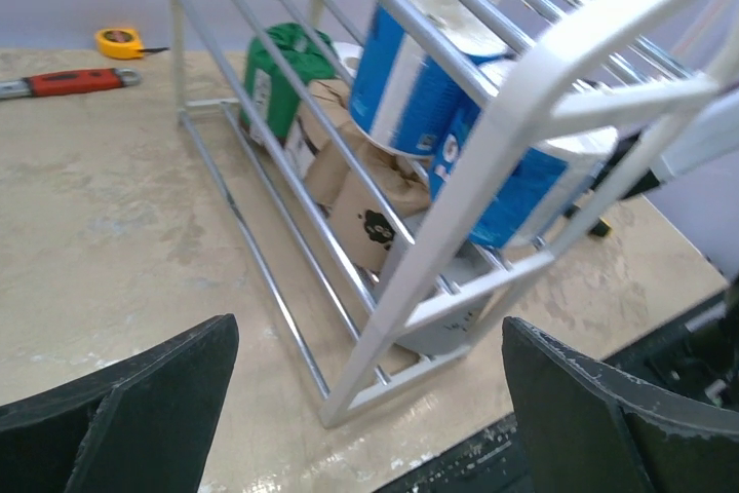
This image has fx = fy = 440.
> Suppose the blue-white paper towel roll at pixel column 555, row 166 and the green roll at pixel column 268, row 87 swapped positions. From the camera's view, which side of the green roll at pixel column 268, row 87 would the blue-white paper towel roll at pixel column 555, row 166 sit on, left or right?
left
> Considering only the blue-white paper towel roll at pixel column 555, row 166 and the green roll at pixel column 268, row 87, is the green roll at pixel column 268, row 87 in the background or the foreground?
the background
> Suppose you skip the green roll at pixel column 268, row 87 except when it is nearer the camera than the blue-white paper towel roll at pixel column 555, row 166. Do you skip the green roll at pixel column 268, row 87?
yes
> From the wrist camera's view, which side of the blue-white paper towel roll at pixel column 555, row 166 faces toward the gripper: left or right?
left
